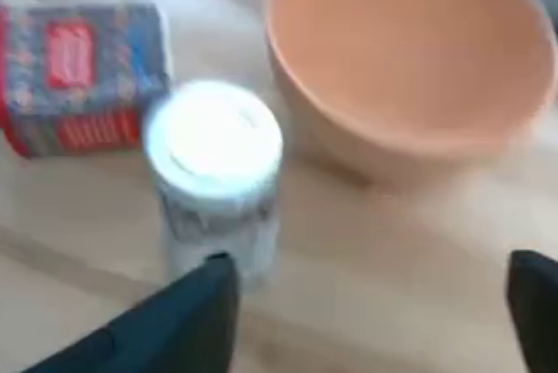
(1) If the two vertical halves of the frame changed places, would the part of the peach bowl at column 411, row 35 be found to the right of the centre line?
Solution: no
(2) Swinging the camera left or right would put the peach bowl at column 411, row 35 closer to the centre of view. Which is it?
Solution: right
